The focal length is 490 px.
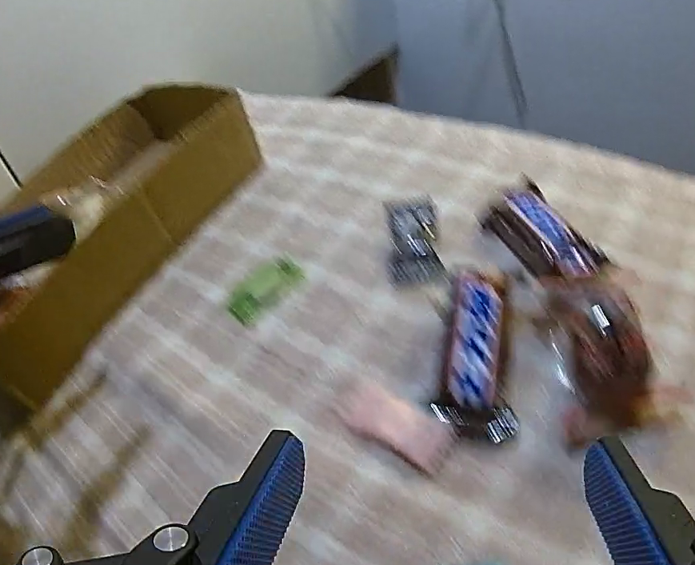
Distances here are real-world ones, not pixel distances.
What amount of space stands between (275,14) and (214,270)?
0.433 meters

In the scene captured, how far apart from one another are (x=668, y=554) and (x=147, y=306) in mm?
304

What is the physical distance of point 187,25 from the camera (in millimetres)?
485

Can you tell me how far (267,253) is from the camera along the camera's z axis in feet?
0.991

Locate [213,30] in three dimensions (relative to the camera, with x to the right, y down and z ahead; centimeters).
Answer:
(-17.0, -29.5, 51.4)

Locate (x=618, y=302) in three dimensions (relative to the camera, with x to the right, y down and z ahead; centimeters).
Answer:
(10.7, 0.7, 17.5)

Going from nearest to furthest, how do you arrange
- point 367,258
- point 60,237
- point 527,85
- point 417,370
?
1. point 60,237
2. point 417,370
3. point 367,258
4. point 527,85

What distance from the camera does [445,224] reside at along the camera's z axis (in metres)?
0.280

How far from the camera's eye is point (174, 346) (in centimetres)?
27.0

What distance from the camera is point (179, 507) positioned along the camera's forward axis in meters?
0.204

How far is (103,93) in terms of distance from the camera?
17.32 inches

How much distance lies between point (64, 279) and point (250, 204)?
0.140m

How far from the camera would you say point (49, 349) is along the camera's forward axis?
0.262 metres

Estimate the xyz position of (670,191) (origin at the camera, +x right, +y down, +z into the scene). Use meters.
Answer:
(0.196, -0.060, 0.254)

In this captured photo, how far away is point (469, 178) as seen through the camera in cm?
30.2

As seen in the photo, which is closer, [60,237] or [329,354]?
[60,237]

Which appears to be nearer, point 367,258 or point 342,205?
point 367,258

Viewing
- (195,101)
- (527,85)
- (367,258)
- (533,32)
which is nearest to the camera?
(367,258)

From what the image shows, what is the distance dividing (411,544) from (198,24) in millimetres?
550

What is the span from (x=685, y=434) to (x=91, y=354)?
331 mm

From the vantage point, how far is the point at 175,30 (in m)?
0.477

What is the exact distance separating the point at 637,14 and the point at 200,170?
570mm

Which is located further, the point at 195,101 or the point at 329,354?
the point at 195,101
